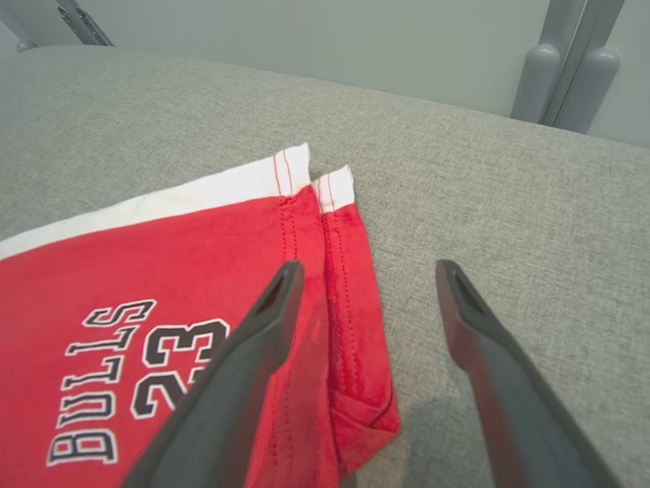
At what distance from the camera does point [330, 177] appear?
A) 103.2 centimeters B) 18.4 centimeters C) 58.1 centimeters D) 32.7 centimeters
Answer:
B) 18.4 centimeters
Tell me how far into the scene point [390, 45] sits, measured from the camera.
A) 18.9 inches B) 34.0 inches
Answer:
A) 18.9 inches
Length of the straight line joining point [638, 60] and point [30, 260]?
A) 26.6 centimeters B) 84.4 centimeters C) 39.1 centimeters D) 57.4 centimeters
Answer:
D) 57.4 centimeters
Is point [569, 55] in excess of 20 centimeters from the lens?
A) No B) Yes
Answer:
B) Yes
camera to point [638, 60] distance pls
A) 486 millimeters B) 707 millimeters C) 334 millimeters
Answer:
C) 334 millimeters
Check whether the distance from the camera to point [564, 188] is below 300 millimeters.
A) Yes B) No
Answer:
A) Yes
